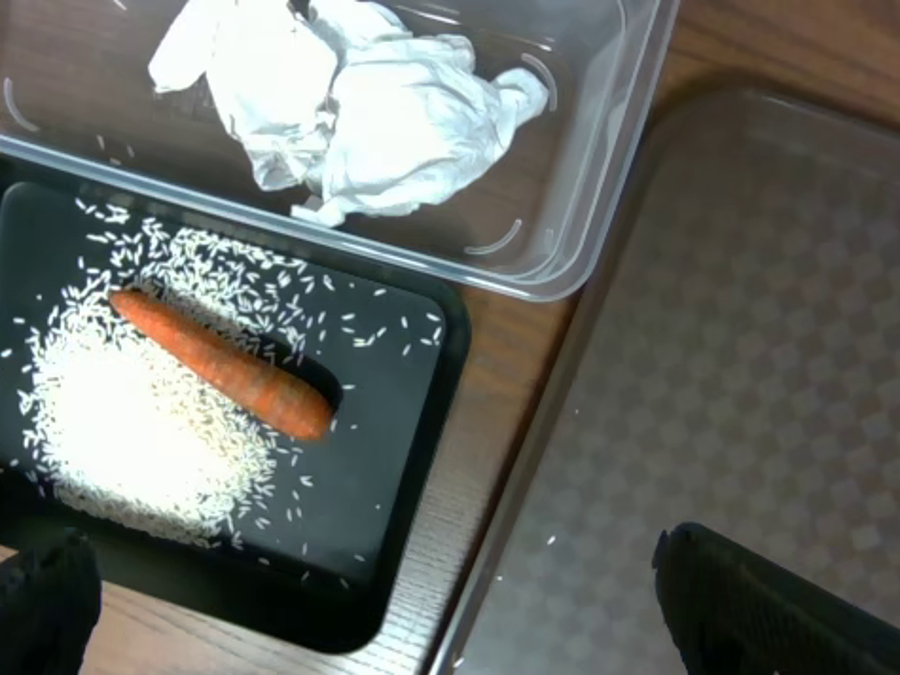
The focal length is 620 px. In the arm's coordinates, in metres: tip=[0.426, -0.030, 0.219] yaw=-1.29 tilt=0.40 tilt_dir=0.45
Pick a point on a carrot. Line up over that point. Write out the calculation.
Carrot: at (264, 389)
Spot straight below the gripper: (402, 379)
Error right in the image ≈ -0.066 m
Error up in the image ≈ -0.003 m
Image right, in the arm's axes = (cos(yaw), sin(yaw)) = (cos(-1.29), sin(-1.29)) = (0.277, -0.961)
Image up, in the arm's axes = (-sin(yaw), cos(yaw)) = (0.961, 0.277)
Move = error right × image right + error up × image up = -0.066 × (0.277, -0.961) + (-0.003) × (0.961, 0.277) = (-0.021, 0.063) m
Target = tip + move = (0.426, -0.030) + (-0.021, 0.063) = (0.405, 0.033) m
Length of the move = √((-0.021)² + 0.063²) = 0.066 m
Lined up before the move (within 0.02 m)? 0.066 ≥ 0.02, so no
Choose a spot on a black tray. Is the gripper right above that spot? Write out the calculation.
Black tray: at (2, 226)
Spot straight below the gripper: (402, 379)
Error right in the image ≈ -0.218 m
Error up in the image ≈ 0.080 m
Image right, in the arm's axes = (cos(yaw), sin(yaw)) = (cos(-1.29), sin(-1.29)) = (0.277, -0.961)
Image up, in the arm's axes = (-sin(yaw), cos(yaw)) = (0.961, 0.277)
Move = error right × image right + error up × image up = -0.218 × (0.277, -0.961) + 0.080 × (0.961, 0.277) = (0.016, 0.232) m
Target = tip + move = (0.426, -0.030) + (0.016, 0.232) = (0.442, 0.202) m
Length of the move = √(0.016² + 0.232²) = 0.233 m
Lined up (within 0.02 m)? 0.233 ≥ 0.02, so no
